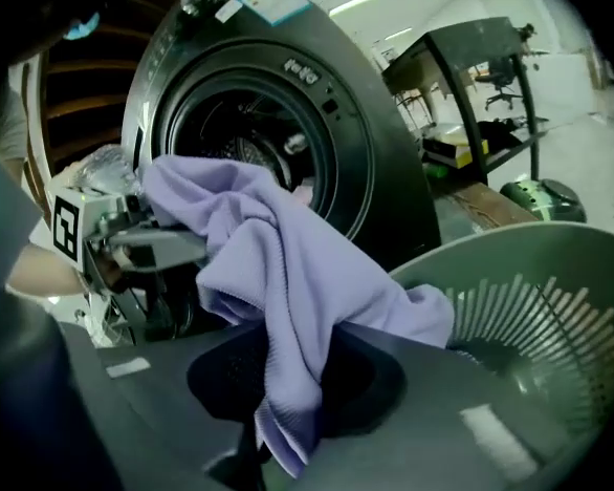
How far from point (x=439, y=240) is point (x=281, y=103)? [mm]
394 millimetres
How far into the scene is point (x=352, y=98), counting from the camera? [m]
0.160 metres
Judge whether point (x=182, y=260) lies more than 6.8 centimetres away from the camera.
Yes
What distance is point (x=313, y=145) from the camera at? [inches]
8.7 inches
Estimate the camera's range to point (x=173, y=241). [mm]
96 millimetres
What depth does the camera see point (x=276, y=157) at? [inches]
25.6 inches
